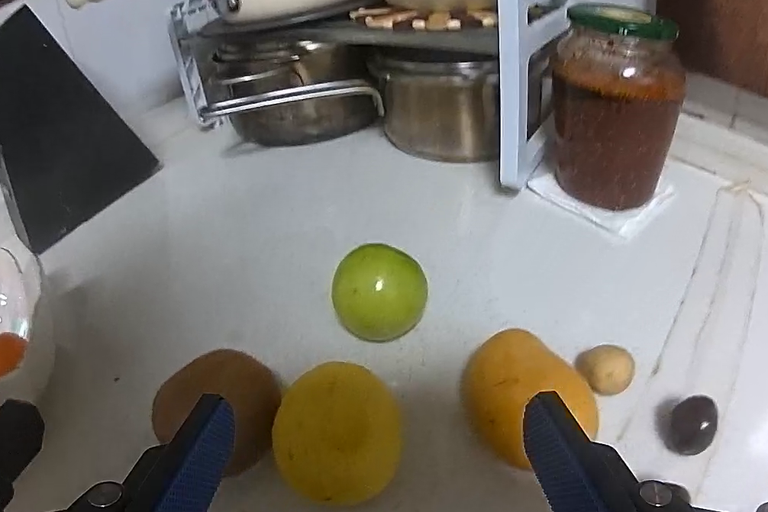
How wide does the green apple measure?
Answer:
5.0 centimeters
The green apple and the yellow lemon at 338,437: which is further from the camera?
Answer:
The green apple
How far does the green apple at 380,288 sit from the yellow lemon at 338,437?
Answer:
8.7 centimeters
